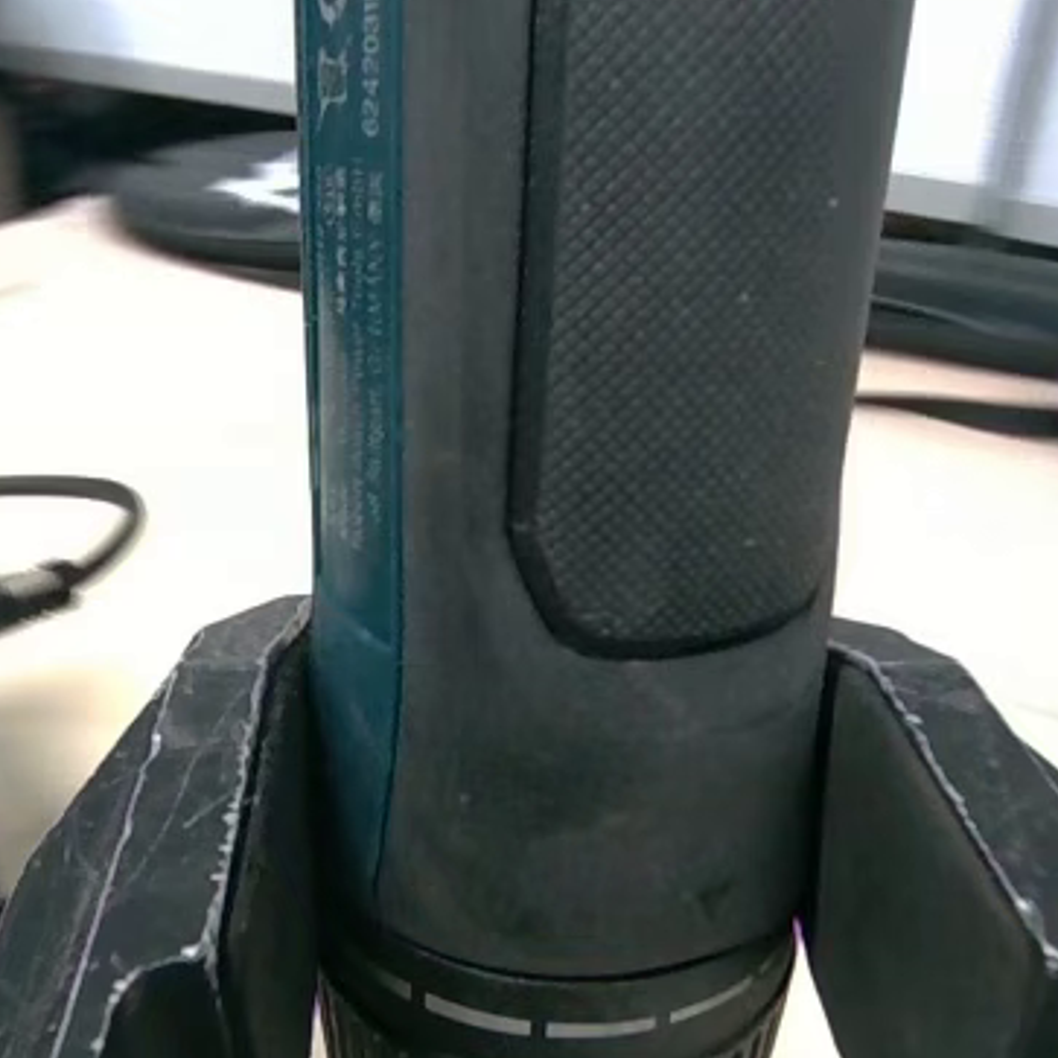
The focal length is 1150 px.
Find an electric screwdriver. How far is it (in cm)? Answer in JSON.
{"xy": [607, 39], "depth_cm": 5.8}
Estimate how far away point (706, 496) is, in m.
0.067
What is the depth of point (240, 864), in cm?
6.2
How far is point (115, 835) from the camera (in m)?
0.064
